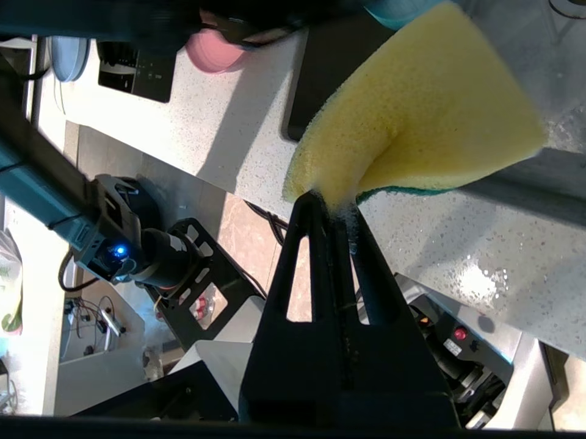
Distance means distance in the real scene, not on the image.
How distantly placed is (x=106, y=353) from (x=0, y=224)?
2.712ft

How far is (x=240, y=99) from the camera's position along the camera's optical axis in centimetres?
57.6

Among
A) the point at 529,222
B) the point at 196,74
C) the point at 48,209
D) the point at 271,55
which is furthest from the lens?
the point at 196,74

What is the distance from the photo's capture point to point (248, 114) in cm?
56.5

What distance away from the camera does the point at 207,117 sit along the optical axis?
629mm

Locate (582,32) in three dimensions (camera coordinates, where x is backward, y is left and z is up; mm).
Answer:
(-464, -341, 220)

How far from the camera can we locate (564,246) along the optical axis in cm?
31.4

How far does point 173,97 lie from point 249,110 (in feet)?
0.696

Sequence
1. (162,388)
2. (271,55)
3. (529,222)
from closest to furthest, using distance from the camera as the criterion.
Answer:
1. (162,388)
2. (529,222)
3. (271,55)

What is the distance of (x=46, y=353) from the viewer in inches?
48.62

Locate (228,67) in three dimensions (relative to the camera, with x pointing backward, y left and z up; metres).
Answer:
(-0.565, 0.093, 0.218)

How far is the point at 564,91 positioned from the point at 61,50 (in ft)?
3.611

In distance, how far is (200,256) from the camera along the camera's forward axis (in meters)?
0.644

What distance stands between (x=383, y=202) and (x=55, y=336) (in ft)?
4.033

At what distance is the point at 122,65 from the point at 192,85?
0.259m

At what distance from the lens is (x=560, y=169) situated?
485 millimetres

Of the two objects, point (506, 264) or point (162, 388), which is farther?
point (506, 264)

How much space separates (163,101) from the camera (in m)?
0.718

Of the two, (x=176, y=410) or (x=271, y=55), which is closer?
(x=176, y=410)

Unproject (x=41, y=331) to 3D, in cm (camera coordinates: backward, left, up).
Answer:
(-127.2, 82.7, -36.8)

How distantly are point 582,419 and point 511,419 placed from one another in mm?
283

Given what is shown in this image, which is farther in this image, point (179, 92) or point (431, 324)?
point (431, 324)

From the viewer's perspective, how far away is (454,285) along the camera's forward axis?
373 millimetres
